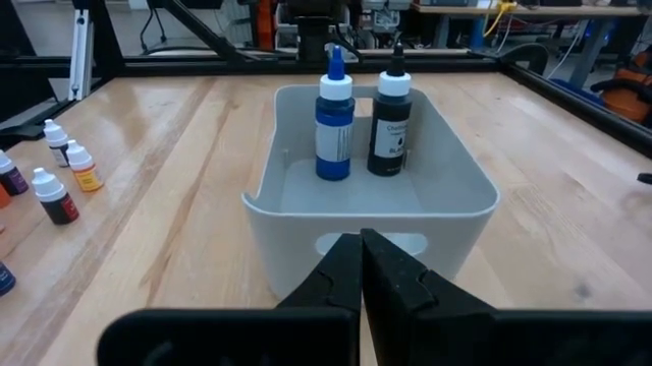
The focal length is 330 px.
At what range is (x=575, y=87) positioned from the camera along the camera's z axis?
2318 millimetres

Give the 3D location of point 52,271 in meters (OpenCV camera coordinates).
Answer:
(-0.193, 0.061, 0.230)

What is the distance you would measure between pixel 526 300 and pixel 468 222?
0.100 m

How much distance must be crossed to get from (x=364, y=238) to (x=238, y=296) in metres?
0.150

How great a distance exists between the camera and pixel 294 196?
302 mm

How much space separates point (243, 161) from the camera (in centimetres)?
35.6

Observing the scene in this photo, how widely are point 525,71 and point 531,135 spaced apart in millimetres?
232

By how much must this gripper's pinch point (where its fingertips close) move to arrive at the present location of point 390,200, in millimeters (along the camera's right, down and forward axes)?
(46, -5, 190)

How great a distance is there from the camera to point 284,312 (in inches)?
1.41

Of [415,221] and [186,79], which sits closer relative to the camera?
[415,221]

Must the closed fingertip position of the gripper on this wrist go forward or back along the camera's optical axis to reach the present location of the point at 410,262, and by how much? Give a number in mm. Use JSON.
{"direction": "back", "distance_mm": 31}

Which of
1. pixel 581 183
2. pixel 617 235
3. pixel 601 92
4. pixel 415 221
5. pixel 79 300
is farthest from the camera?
pixel 601 92

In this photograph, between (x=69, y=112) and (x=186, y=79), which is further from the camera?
(x=186, y=79)

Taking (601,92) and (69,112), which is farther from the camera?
(601,92)

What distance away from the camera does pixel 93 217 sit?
0.913 feet

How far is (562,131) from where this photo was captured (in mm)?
425

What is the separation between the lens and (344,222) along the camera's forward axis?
159mm

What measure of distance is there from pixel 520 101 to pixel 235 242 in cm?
48.2

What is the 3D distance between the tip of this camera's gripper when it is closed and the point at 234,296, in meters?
0.140

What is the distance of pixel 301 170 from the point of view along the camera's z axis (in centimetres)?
33.5

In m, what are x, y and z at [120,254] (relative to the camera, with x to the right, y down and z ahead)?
(-0.154, 0.052, 0.244)

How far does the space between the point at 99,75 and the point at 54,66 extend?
9.1 cm

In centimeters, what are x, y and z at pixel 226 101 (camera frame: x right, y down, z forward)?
(-15.2, -12.7, 49.5)

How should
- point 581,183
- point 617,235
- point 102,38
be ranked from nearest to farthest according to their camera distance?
point 617,235 < point 581,183 < point 102,38

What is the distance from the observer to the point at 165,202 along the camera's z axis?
29.6 centimetres

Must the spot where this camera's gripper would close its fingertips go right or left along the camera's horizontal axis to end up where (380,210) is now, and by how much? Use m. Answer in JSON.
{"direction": "right", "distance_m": 0.035}

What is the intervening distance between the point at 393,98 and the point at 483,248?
143 mm
